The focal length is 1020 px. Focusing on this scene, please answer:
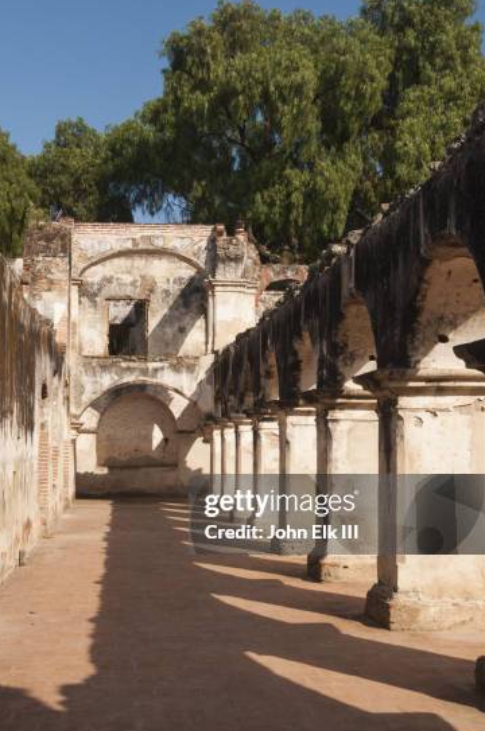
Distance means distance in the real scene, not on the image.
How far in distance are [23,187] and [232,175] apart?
9.65m

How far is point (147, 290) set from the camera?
1132 inches

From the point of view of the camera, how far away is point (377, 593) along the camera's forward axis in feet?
27.9

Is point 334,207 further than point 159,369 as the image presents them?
Yes

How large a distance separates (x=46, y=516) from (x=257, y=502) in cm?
364

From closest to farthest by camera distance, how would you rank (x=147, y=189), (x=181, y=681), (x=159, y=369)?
(x=181, y=681) → (x=159, y=369) → (x=147, y=189)

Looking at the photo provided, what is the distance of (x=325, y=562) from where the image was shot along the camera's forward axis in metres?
11.1

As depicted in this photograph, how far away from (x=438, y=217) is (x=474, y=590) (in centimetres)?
309

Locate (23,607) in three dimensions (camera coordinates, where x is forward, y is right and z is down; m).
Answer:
(9.33, -2.00, 2.22)

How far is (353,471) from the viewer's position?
11.3 meters

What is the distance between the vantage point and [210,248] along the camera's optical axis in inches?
1101

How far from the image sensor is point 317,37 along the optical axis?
35.7 metres

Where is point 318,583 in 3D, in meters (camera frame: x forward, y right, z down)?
(11.03, 0.83, 2.37)

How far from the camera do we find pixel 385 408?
8.55m

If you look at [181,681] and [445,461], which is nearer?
[181,681]

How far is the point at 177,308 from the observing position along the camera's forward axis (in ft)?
95.0

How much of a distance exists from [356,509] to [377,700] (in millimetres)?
5364

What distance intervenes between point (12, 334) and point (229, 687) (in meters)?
6.24

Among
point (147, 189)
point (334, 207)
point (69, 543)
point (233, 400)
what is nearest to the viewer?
point (69, 543)

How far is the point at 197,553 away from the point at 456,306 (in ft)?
23.3

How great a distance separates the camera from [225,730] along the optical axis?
5.27 m

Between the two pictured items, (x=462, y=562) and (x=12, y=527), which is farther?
(x=12, y=527)

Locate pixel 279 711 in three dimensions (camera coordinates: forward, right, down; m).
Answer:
(5.65, 0.21, 1.93)
